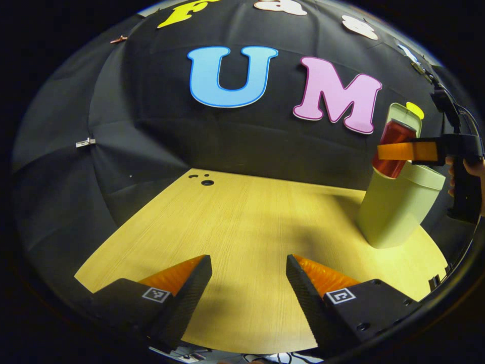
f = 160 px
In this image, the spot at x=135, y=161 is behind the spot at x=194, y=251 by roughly 0.30 m.
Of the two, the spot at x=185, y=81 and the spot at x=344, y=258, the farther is the spot at x=185, y=81.
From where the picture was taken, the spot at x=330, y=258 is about 0.32 m away.
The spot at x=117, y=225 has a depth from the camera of 0.59 m.
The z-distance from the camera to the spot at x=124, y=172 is 0.61 m.
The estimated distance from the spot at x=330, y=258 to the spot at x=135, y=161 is 0.85 m.
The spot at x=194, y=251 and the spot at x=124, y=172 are 0.57 m apart.
